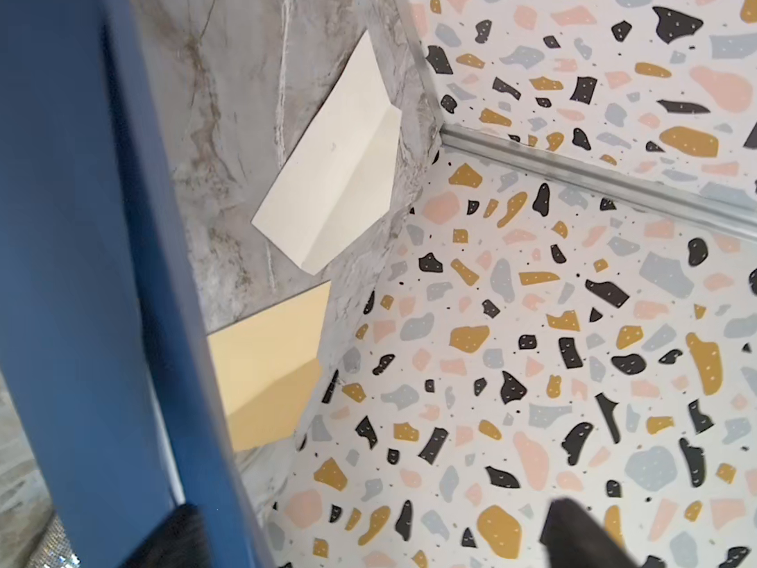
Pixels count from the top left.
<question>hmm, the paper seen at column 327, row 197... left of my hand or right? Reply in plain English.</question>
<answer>For the paper seen at column 327, row 197, it's left.</answer>
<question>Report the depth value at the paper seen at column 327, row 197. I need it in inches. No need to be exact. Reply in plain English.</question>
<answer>That's 20 inches.</answer>
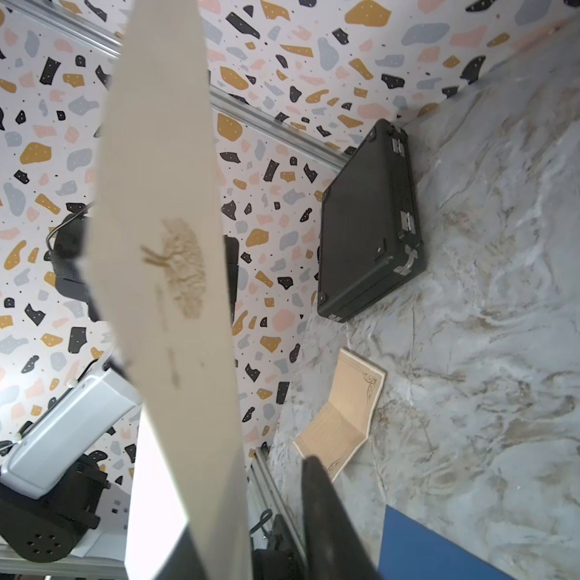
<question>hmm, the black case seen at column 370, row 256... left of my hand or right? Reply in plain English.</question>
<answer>For the black case seen at column 370, row 256, it's right.</answer>
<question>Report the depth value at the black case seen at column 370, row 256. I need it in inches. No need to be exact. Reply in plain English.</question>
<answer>That's 19 inches.</answer>
